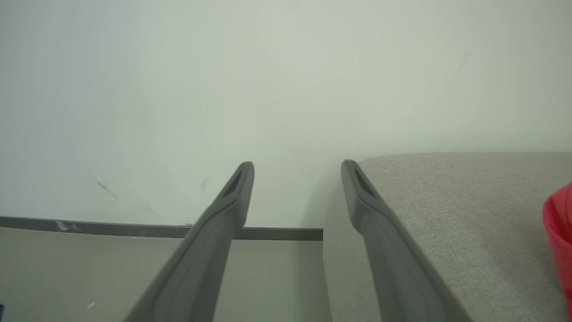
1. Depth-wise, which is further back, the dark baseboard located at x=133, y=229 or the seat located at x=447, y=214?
The dark baseboard
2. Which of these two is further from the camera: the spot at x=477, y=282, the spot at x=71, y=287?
The spot at x=71, y=287
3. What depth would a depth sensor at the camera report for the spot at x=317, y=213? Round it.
~56 cm
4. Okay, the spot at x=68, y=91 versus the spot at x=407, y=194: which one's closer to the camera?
The spot at x=407, y=194
